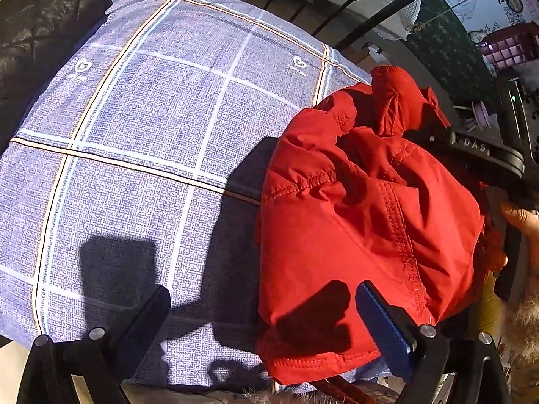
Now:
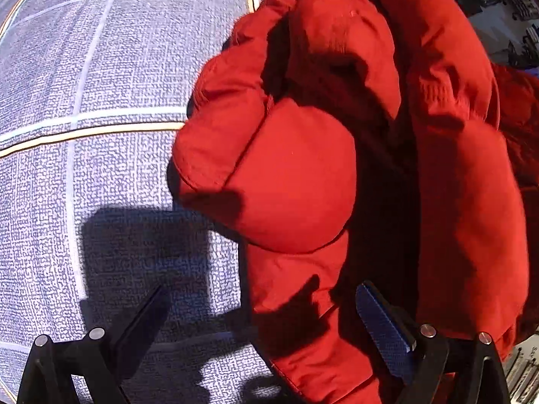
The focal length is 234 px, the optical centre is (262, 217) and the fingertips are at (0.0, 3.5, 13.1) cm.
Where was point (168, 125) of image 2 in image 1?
[254, 201]
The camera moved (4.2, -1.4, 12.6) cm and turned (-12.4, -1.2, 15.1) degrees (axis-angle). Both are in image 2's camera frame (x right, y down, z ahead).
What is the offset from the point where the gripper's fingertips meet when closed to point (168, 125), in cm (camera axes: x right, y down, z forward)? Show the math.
Match in image 1: (254, 201)
Lens distortion: too large to triangulate
Depth ~ 13.6 cm
Right of the camera ~ -6.2 cm
Down from the camera ~ -6.0 cm
From the fingertips = (right, down, depth) - fingertips = (-6.2, -6.0, 13.6) - (0.0, 3.5, 13.1) = (-6.2, -9.5, 0.5) cm
If I closed now, would that point be between the fingertips? no
